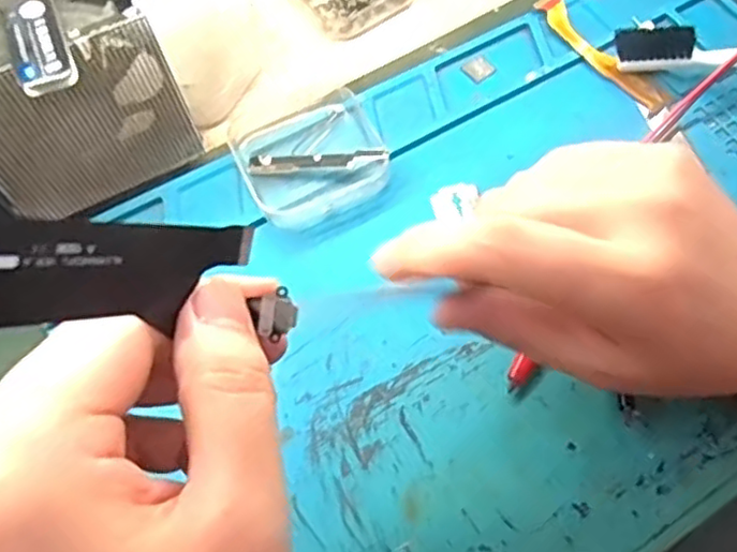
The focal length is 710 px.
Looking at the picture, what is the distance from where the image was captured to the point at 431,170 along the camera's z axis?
33.8 centimetres

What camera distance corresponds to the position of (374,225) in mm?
325

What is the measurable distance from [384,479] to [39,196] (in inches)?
7.33

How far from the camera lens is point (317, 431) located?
286 mm

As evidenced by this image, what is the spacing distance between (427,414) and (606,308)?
109 mm

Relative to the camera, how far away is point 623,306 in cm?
19.4

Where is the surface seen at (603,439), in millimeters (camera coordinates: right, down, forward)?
(94, 65, 269)

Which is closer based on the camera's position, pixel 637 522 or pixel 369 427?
pixel 637 522

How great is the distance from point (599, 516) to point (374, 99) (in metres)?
0.219

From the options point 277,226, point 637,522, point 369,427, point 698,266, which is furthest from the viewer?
point 277,226

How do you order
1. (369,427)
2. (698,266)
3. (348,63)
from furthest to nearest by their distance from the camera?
(348,63), (369,427), (698,266)

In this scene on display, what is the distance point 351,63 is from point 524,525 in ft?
0.811

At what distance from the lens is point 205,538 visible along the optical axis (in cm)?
15.5

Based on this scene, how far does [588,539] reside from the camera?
254 millimetres

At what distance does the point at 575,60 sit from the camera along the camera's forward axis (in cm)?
35.4

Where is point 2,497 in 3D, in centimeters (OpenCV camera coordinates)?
(-6.8, 4.2, 14.7)

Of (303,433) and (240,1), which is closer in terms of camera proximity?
(303,433)

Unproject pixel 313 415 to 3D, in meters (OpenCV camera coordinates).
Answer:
(-0.020, 0.056, 0.289)

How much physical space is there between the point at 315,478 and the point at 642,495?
125 mm

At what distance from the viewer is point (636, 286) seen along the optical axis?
0.190 metres

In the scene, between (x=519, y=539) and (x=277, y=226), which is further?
(x=277, y=226)

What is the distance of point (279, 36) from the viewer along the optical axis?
1.260 feet

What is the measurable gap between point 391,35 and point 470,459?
23.6 centimetres
